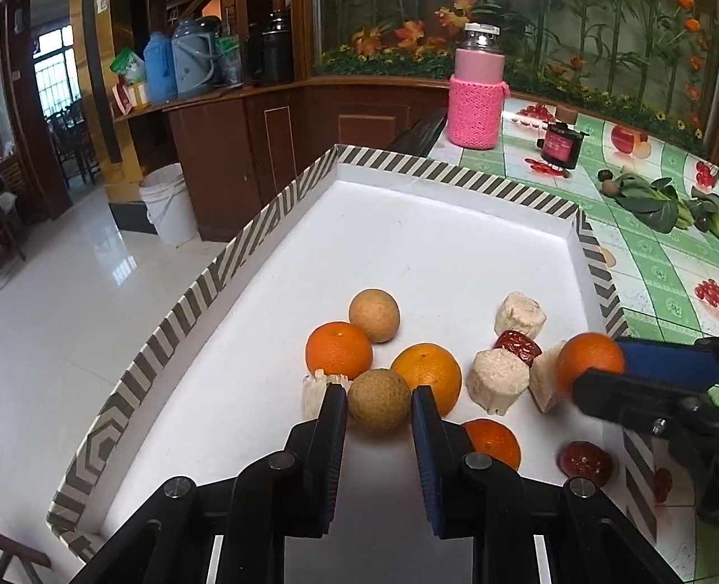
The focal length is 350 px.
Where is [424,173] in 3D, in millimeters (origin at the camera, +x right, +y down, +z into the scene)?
(55, -102, 281)

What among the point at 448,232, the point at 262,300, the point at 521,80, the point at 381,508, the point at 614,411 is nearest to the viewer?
the point at 614,411

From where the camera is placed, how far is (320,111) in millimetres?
1253

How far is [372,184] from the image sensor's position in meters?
0.30

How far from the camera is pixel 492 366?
0.15 metres

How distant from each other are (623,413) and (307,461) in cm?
10.0

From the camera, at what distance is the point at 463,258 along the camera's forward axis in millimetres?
237

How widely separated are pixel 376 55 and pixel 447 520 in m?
1.41

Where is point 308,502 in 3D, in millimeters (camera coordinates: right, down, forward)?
(-12, 48, 68)

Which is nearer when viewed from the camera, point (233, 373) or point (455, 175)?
point (233, 373)

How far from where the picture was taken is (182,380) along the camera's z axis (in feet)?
0.50

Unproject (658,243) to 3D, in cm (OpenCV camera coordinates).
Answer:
(33.6, -6.2, 28.1)

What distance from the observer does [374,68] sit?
1125 millimetres

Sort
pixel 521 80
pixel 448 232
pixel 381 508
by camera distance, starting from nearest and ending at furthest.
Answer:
pixel 381 508 → pixel 448 232 → pixel 521 80

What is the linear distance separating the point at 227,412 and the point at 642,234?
428 millimetres

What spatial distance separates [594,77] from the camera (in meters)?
0.91

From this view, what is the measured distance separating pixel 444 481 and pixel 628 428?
0.07 meters

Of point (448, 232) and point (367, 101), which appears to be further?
point (367, 101)

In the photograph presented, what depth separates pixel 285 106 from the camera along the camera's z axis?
4.003 feet

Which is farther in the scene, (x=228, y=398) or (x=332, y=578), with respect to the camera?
(x=228, y=398)

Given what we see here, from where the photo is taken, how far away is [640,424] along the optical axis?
0.251 feet

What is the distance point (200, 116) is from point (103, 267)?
1.03 m

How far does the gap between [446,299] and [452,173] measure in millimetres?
128
